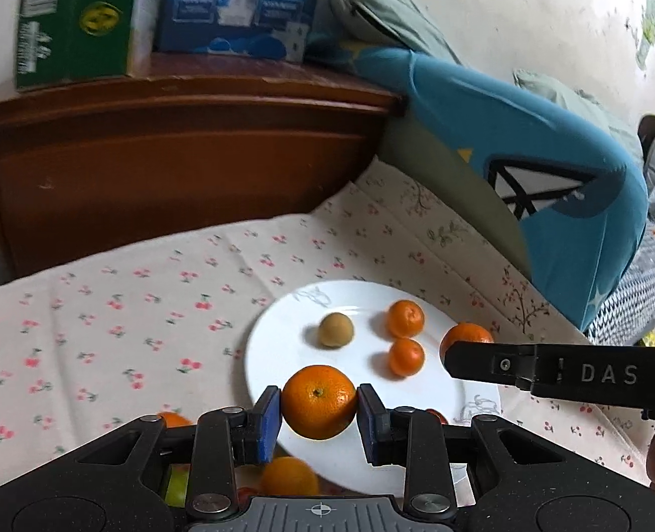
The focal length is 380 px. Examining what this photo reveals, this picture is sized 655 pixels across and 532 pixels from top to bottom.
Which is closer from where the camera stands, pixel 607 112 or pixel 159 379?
pixel 159 379

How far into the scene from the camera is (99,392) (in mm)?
214

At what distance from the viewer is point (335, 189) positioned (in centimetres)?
47.5

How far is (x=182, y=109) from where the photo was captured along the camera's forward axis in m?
0.322

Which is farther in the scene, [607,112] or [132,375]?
[607,112]

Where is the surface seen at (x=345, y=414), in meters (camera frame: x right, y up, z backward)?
(0.007, -0.057, -0.136)

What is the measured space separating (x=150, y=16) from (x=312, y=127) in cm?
26.8

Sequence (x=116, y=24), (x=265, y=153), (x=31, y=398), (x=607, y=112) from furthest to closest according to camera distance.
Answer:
(x=607, y=112)
(x=265, y=153)
(x=116, y=24)
(x=31, y=398)

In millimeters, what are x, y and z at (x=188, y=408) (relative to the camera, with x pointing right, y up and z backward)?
(-93, -94, -226)

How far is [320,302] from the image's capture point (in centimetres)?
32.8

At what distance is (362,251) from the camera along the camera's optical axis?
42.5 centimetres

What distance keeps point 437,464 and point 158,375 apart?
0.227m

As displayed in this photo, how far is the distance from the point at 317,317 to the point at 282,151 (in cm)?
20.0

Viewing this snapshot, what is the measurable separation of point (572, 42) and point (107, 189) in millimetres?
1495

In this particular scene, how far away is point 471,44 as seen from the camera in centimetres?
84.1

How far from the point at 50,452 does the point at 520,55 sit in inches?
52.45

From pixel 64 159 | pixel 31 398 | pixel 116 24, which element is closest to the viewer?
pixel 31 398

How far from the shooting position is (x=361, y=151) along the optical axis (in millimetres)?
456

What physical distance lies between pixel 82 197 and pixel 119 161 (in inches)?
2.16

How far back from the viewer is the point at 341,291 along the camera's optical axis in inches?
13.51

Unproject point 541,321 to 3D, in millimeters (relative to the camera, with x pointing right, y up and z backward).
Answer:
(197, -47, -301)

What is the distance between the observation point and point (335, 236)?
0.441 m

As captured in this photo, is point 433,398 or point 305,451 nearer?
point 305,451
